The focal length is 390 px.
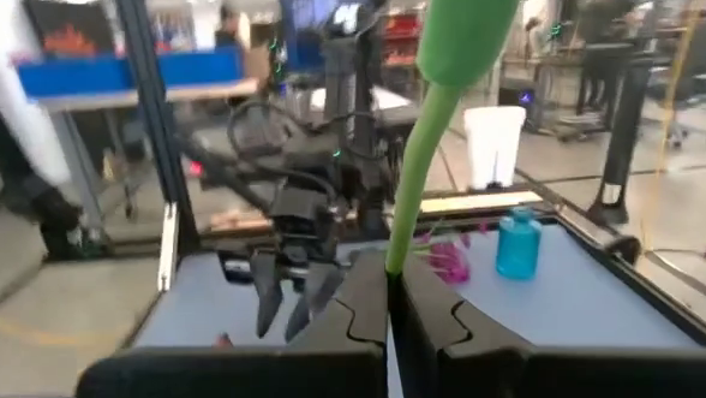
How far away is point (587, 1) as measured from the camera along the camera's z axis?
4.188m

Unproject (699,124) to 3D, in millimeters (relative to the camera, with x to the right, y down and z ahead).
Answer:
(3652, -785, 4070)

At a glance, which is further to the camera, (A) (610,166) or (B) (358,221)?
(A) (610,166)

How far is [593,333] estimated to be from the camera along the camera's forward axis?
50.7cm

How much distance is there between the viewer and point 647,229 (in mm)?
2610

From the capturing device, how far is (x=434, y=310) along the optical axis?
7.0 cm

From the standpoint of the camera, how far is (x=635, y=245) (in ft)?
2.120

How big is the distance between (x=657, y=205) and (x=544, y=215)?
287.5 cm

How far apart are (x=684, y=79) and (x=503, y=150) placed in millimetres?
2416

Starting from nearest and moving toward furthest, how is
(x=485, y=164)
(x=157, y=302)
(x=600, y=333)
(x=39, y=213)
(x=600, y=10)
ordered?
(x=600, y=333), (x=157, y=302), (x=39, y=213), (x=485, y=164), (x=600, y=10)

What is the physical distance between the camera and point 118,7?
0.561m

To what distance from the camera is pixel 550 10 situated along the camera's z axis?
4514 mm

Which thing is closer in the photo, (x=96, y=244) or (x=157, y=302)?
(x=157, y=302)

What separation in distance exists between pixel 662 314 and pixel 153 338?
0.698 m

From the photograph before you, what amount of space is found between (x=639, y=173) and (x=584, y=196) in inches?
33.26

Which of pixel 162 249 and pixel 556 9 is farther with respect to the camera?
pixel 556 9

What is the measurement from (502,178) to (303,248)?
3.407 metres

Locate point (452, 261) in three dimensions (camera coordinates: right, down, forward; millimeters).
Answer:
(159, 100, 623)

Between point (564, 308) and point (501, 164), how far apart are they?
3.082 metres

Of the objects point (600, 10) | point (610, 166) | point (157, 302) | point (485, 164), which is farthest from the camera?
point (600, 10)

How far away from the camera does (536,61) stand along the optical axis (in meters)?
4.727

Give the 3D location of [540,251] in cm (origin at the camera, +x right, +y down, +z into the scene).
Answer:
(33.8, 9.5, 69.6)

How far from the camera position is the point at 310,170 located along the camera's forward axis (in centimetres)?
40.8
